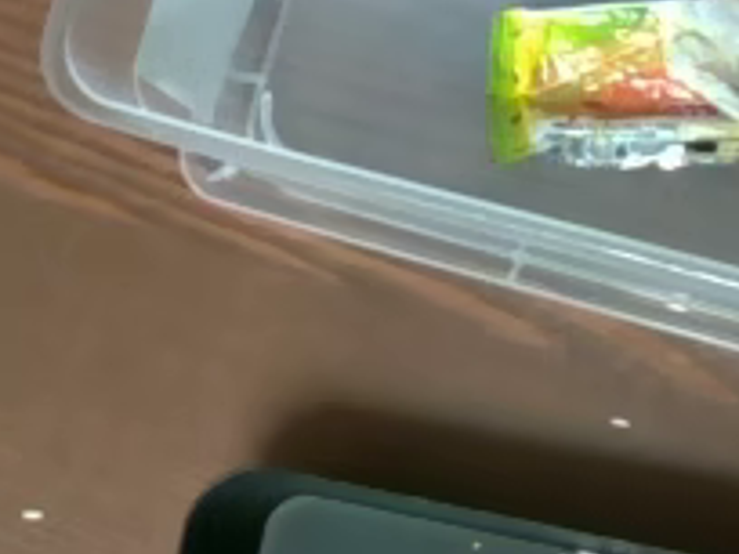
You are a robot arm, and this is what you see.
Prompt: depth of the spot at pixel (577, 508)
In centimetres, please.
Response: It's 36.7 cm away.

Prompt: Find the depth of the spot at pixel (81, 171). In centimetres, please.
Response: Approximately 43.6 cm.

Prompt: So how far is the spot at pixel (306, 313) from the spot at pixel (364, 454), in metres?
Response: roughly 0.052 m

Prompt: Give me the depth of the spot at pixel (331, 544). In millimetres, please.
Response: Roughly 383 mm.

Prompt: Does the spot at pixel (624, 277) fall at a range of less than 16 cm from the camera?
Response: No

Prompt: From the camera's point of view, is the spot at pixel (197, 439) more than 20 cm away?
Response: Yes

